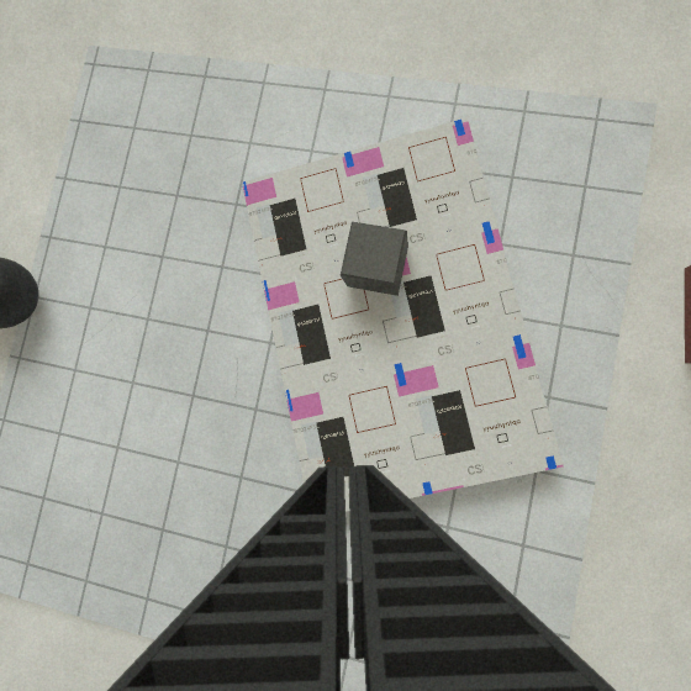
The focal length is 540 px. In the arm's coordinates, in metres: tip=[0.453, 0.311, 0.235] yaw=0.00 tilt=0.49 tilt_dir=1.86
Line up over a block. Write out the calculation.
Block: at (374, 258)
Going straight down, the gripper lands at: (397, 439)
Error right in the picture ≈ -0.007 m
Error up in the picture ≈ 0.090 m
Picture right, in the arm's axes = (cos(yaw), sin(yaw)) = (cos(0.00), sin(0.00)) = (1.000, 0.000)
Picture up, in the arm's axes = (-sin(yaw), cos(yaw)) = (0.000, 1.000)
Move = error right × picture right + error up × picture up = -0.007 × (1.000, 0.000) + 0.090 × (0.000, 1.000) = (-0.007, 0.090) m
New position = tip + move = (0.453, 0.311) + (-0.007, 0.090) = (0.446, 0.401) m
Length of the move = √((-0.007)² + 0.090²) = 0.090 m
Lined up before moving (within 0.02 m)? 0.090 ≥ 0.02, so no
